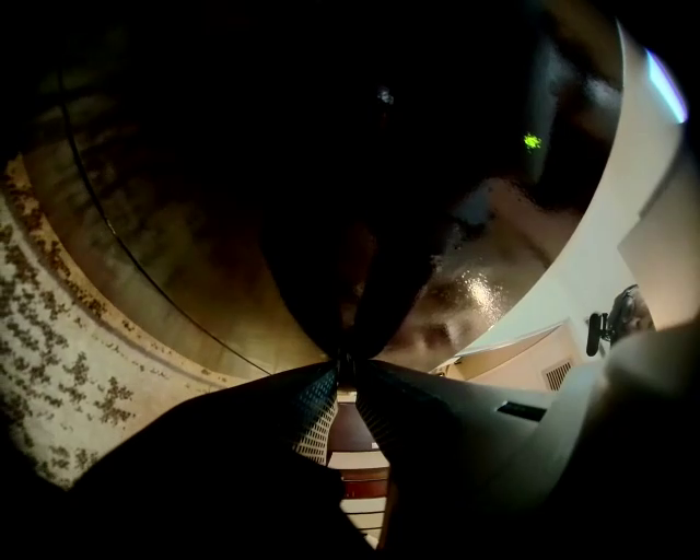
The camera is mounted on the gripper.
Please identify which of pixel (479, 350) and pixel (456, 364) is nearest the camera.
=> pixel (479, 350)
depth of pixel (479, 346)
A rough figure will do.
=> 27 inches
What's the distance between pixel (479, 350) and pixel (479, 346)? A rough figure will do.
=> 1 inch
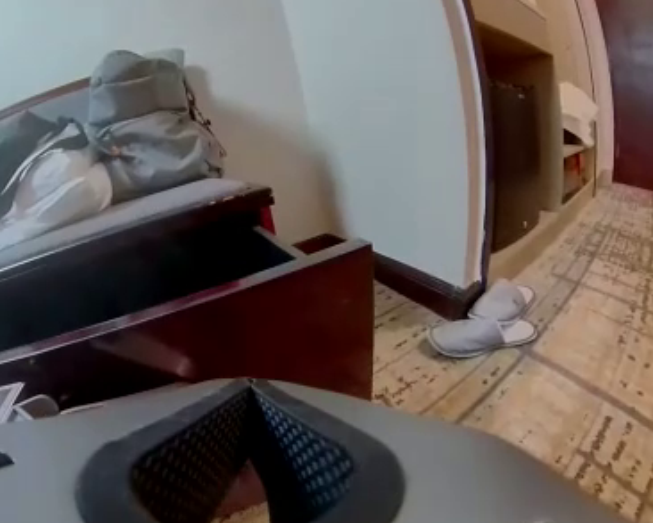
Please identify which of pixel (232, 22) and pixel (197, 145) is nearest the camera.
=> pixel (197, 145)
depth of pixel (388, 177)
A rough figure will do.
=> 32 inches
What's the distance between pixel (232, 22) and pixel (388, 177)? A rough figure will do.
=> 31 inches
